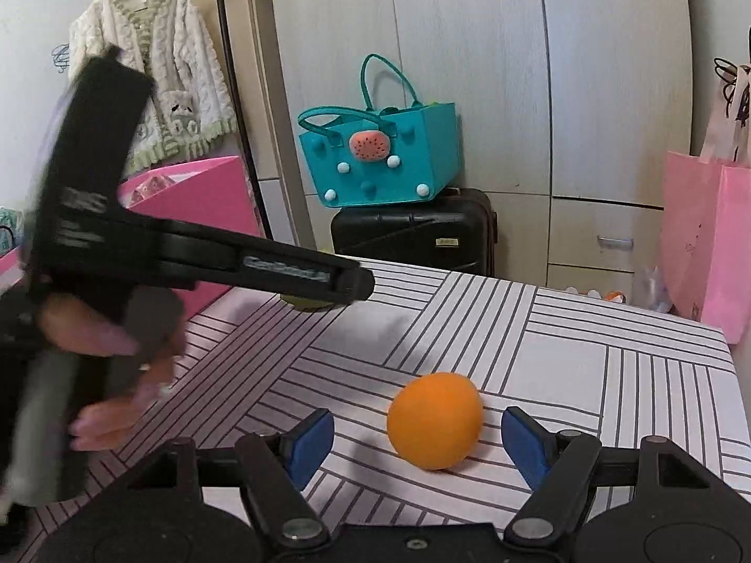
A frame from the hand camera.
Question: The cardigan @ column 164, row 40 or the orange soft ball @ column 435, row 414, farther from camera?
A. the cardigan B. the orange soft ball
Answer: A.

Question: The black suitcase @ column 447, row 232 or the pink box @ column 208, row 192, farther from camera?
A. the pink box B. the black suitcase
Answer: B.

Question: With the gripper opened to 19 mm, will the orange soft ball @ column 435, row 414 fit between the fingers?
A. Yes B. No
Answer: B.

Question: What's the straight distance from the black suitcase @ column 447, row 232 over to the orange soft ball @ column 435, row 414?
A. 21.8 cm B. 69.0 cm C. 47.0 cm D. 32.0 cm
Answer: B.

